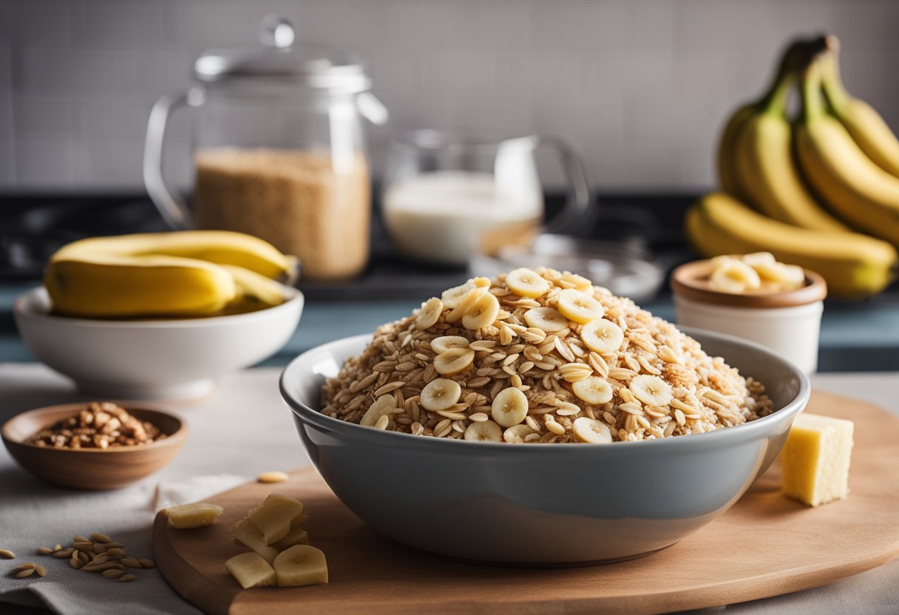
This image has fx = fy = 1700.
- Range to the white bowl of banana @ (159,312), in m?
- About 1.064 meters
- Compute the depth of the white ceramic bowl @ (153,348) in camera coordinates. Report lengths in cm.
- About 104.6 centimeters
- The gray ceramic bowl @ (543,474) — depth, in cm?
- About 78.0 centimeters
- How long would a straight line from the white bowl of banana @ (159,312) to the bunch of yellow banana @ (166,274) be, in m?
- About 0.025 meters
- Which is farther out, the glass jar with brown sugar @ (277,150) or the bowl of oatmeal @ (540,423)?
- The glass jar with brown sugar
